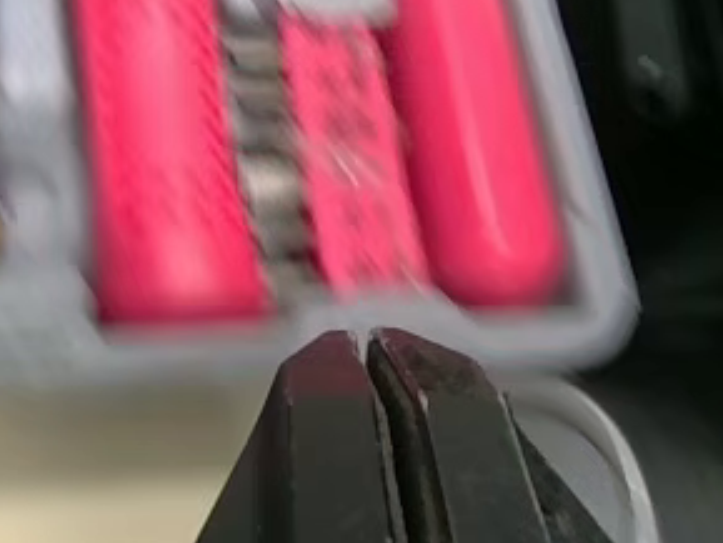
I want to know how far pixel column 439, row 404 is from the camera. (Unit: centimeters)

7.4

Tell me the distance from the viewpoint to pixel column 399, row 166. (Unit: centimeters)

14.0

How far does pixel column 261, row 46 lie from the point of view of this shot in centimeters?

13.8

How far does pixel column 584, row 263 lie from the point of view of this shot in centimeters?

14.1

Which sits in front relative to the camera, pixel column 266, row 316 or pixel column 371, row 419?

pixel column 371, row 419

